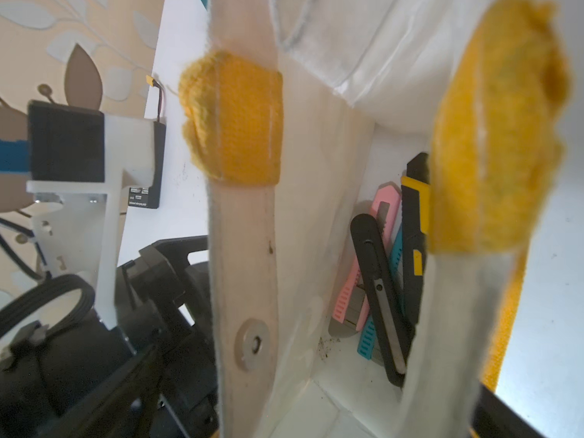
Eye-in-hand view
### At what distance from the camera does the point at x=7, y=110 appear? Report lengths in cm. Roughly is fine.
~42cm.

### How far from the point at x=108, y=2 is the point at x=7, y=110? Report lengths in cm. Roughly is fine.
~29cm.

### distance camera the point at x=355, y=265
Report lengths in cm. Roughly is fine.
~28cm.

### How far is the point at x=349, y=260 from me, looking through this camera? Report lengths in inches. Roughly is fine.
~11in.

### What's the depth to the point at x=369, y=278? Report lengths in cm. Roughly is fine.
~27cm.

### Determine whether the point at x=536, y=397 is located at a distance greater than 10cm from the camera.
Yes.

